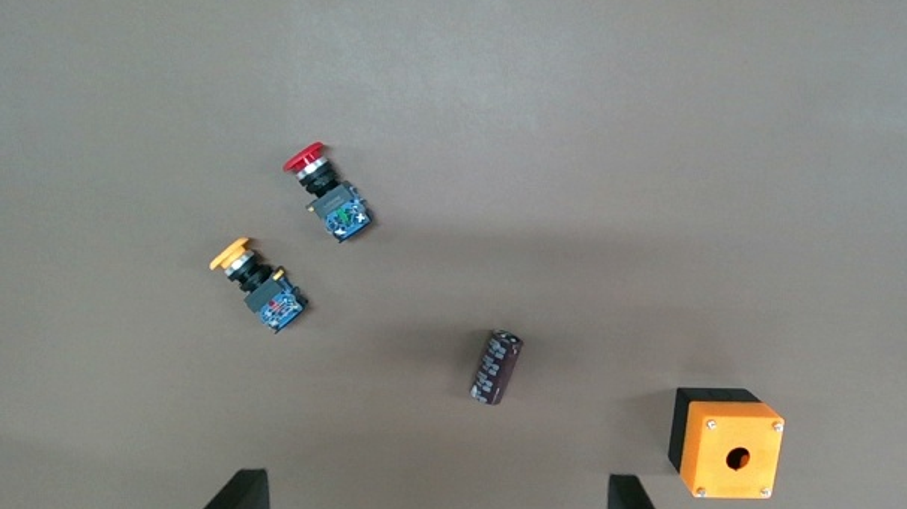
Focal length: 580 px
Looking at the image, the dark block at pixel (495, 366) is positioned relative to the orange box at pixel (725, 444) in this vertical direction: up.
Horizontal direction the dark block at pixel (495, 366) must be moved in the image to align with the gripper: left.
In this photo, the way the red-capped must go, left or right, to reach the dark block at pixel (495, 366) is right.
